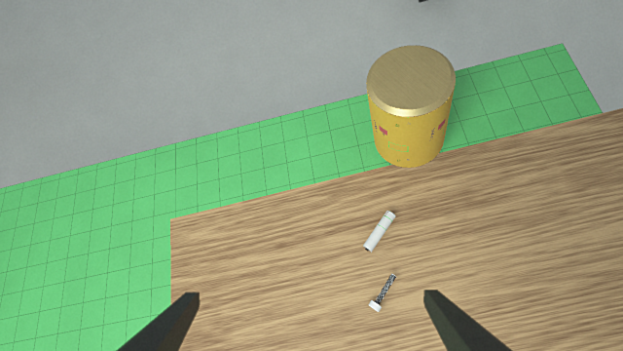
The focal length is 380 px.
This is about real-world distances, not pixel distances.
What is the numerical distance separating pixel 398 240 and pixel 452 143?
0.396ft

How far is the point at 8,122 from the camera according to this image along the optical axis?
192.2 centimetres

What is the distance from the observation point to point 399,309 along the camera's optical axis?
35.6cm

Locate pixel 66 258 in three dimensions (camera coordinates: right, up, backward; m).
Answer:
(-0.293, -0.100, -0.459)

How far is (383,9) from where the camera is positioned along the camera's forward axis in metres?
1.679

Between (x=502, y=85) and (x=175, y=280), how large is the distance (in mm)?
418

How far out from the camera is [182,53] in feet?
6.053

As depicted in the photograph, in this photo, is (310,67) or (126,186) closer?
(126,186)

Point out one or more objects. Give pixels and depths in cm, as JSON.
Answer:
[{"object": "battery", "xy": [379, 231], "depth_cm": 37.8}, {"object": "can", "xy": [410, 103], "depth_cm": 31.4}, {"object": "bolt", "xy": [382, 294], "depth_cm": 35.6}]

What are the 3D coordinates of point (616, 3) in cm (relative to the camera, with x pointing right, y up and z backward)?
(114.8, 64.6, -144.0)

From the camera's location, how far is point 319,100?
5.119ft

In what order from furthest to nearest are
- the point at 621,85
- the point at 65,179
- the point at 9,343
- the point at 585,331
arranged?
the point at 621,85 → the point at 65,179 → the point at 9,343 → the point at 585,331

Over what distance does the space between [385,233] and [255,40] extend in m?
1.581

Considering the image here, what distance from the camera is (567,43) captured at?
142.0cm

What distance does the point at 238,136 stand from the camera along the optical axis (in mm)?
474

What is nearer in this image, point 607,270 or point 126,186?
point 607,270

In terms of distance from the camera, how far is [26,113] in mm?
1918

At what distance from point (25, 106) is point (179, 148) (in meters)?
1.962
